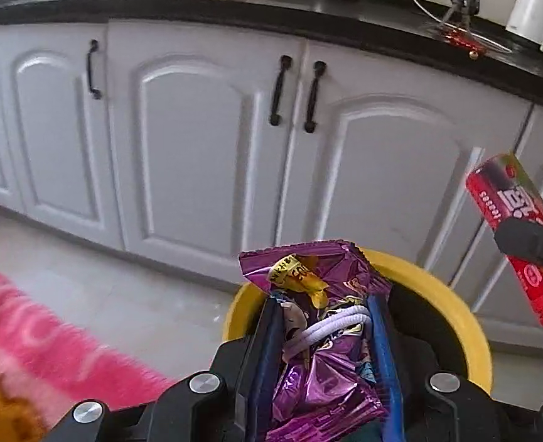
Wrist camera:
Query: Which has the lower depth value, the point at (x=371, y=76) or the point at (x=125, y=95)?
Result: the point at (x=371, y=76)
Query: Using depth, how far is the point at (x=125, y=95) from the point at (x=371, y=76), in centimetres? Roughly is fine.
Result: around 48 cm
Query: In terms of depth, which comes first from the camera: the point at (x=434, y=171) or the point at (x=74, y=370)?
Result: the point at (x=74, y=370)
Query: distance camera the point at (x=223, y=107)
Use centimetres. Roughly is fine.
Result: around 68 cm
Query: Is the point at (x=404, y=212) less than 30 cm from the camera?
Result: no
